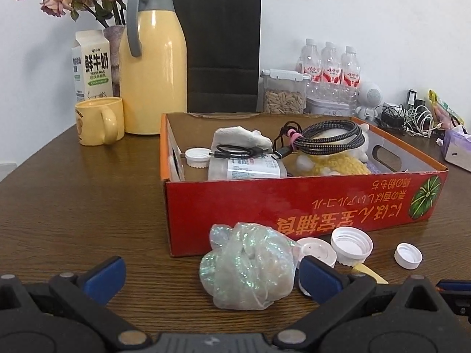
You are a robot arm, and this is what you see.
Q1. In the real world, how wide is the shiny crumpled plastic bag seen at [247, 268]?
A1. About 63 millimetres

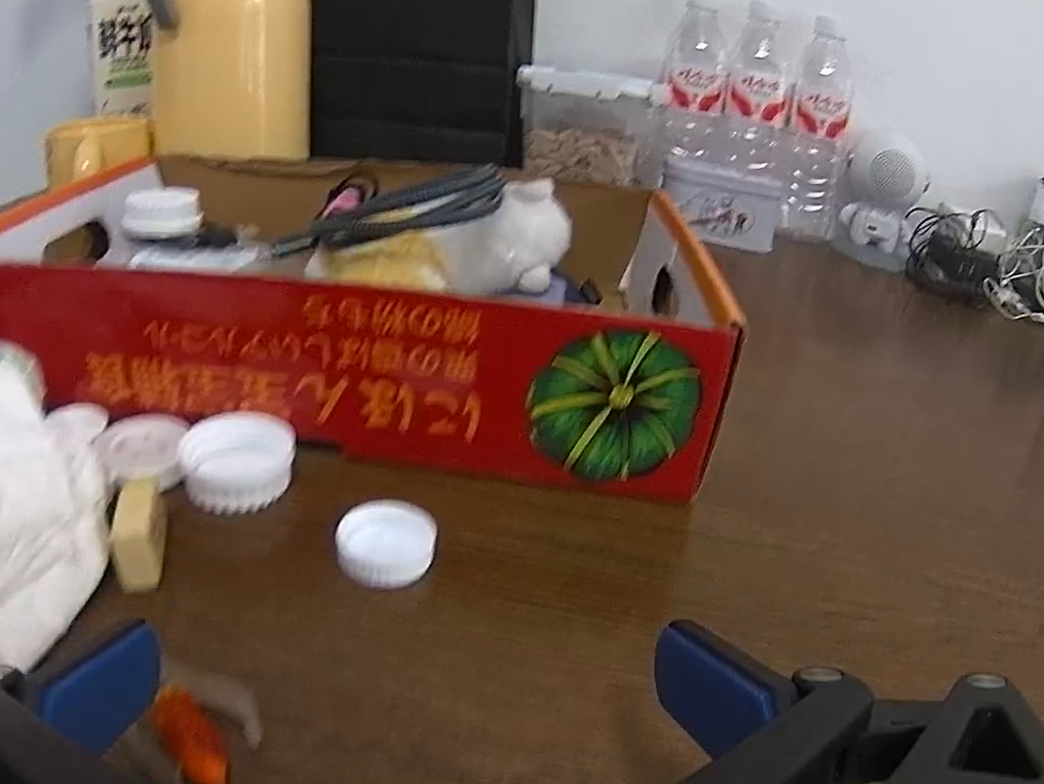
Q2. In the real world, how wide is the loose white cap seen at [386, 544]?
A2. About 31 millimetres

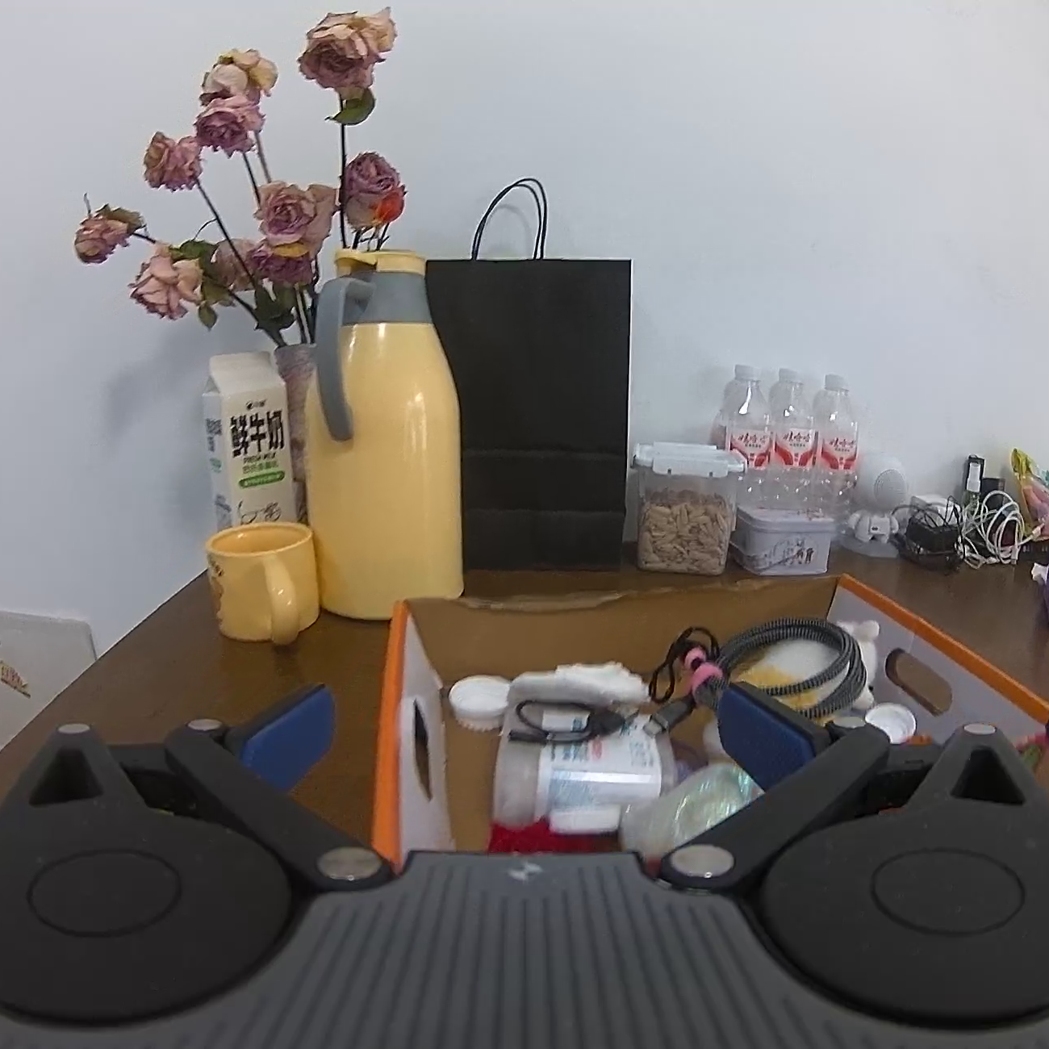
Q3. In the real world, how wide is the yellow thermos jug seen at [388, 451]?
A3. About 134 millimetres

